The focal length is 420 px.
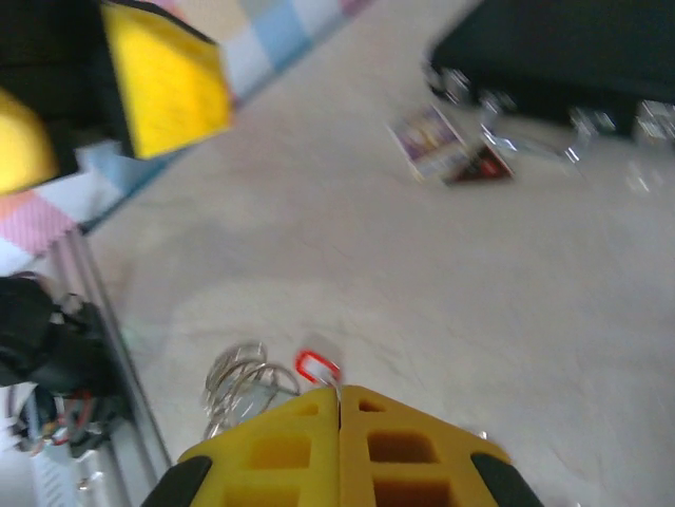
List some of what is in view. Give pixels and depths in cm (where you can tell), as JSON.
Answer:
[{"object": "black case", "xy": [570, 53], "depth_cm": 37.3}, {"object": "keyring", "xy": [237, 382]}]

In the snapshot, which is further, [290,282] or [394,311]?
[290,282]

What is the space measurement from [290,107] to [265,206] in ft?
0.659

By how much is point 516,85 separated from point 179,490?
0.445 m

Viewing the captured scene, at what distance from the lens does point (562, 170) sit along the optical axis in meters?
0.383

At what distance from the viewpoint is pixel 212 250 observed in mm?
514

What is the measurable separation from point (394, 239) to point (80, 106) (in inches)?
11.74

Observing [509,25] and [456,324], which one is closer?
[456,324]

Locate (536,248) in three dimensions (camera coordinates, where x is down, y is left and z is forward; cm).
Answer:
(-0.5, -17.3, 35.1)

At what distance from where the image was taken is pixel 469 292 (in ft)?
1.155

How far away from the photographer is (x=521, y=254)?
0.353m

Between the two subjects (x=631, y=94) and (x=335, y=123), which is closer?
(x=631, y=94)

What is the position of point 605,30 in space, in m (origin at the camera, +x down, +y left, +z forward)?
(-0.204, -0.248, 0.373)

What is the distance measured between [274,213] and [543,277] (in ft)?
1.001

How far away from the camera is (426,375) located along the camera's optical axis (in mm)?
326

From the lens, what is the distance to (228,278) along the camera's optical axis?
1.560 ft

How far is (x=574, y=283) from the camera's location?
32.2cm

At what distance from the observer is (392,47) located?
0.621 m
